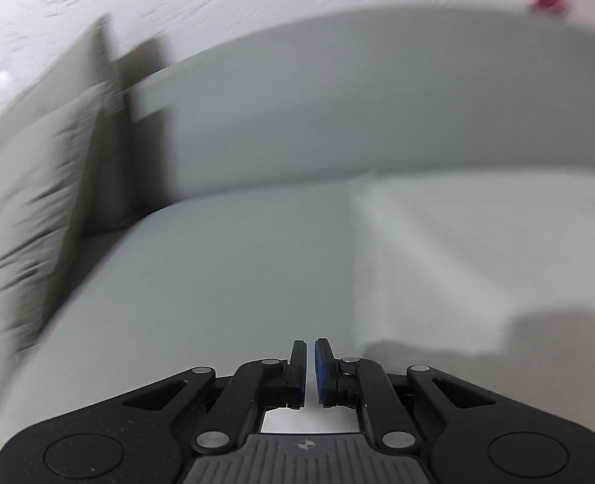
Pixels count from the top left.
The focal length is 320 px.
Estimate how far from the lens the white garment near (498, 260) is. 23.0 cm.
Estimate how far from the lens the spot at pixel (374, 289) is. 23.8 cm.
Estimate how far from the lens the sofa seat near (220, 269) is. 30.0 cm.
Estimate how far from the lens the spot at pixel (500, 367) is. 15.8 cm.
Estimate how far from the lens the spot at pixel (311, 61) is. 39.3 cm.
Estimate how far from the lens the spot at pixel (355, 0) is. 41.9 cm.
Out of the spot at pixel (220, 322) and the spot at pixel (66, 315), which one is the farther away? The spot at pixel (66, 315).
From the camera, how far is the spot at pixel (375, 178)? 37.4 cm.
